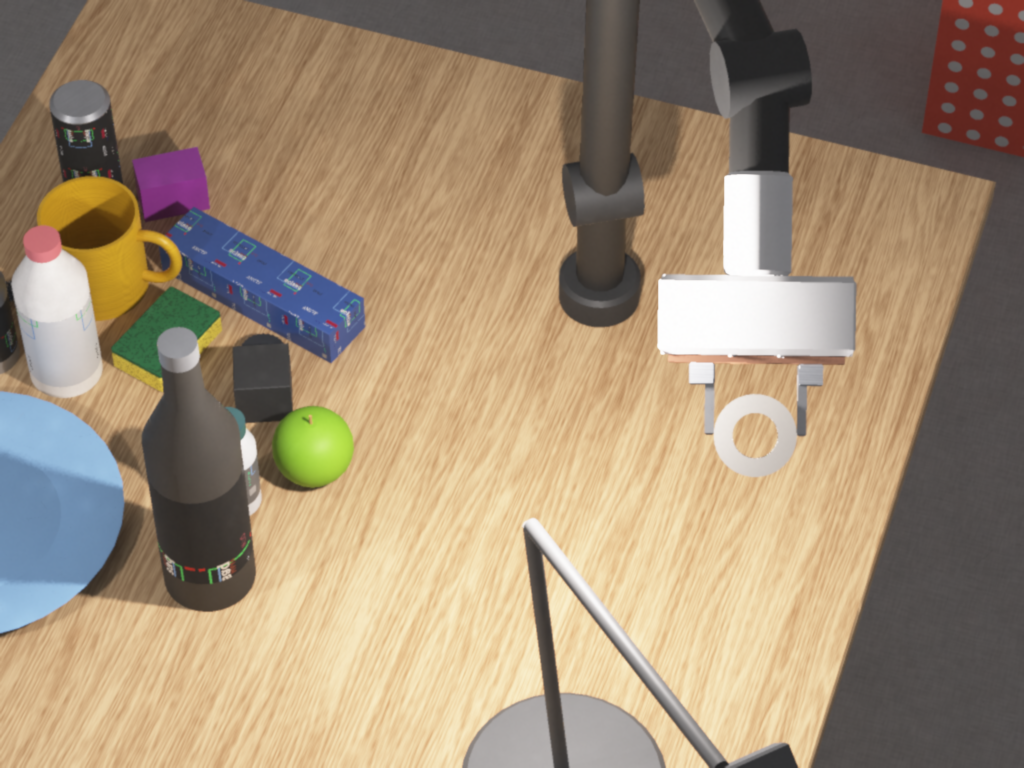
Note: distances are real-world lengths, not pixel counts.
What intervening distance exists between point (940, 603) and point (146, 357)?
1.041m

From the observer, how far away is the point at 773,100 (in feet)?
6.727

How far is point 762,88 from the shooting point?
2.045 metres

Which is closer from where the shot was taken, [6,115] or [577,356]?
[577,356]

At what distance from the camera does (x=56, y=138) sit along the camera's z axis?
2.594 metres

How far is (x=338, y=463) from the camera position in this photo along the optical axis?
244.3cm

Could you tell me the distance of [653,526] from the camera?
2453 millimetres

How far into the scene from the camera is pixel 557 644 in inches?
93.70

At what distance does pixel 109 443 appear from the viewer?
8.224ft

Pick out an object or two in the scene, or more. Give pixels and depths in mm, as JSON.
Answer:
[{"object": "block", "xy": [171, 184], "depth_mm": 2634}, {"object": "sponge", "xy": [154, 321], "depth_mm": 2556}]

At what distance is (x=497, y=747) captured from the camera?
2.299m

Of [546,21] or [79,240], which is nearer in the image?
[79,240]

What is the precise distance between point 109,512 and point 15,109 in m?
1.297

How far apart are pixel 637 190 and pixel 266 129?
43.1 centimetres

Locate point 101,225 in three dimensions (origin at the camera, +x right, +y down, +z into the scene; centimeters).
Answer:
(-36.5, -14.1, 261.9)

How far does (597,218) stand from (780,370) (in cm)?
21.9

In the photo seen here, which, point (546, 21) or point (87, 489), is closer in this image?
point (87, 489)

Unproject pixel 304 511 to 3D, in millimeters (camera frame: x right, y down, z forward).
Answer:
(-174, 107, 2462)
